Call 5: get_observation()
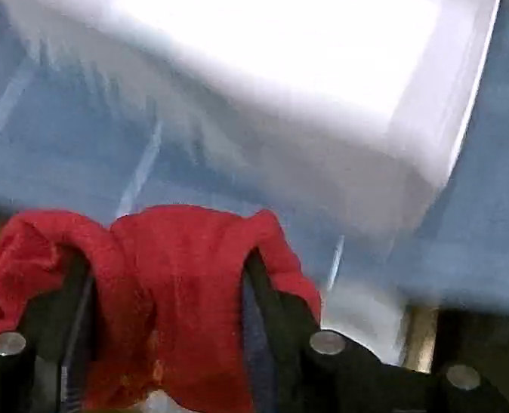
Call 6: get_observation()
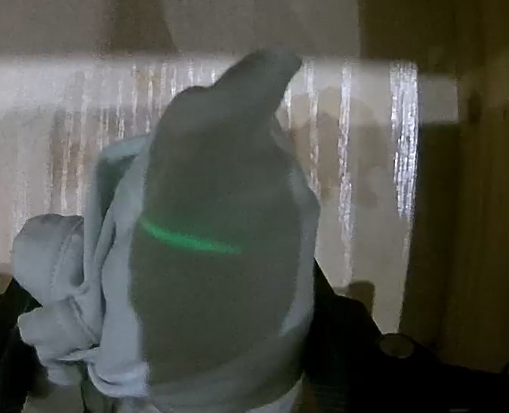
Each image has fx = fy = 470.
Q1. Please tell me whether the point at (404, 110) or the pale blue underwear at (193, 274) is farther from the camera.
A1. The point at (404, 110)

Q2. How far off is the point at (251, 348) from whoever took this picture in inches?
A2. 3.4 in

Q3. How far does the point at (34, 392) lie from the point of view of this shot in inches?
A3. 3.5 in

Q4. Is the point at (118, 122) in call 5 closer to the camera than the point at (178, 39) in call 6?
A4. No

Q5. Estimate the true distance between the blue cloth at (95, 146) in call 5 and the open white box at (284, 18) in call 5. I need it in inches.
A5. 6.7 in

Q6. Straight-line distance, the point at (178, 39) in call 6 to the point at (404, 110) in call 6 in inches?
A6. 3.5 in

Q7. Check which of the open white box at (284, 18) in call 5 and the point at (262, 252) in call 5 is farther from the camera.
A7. The open white box at (284, 18) in call 5

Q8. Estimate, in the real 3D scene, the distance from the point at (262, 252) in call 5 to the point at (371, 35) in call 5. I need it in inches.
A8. 10.3 in

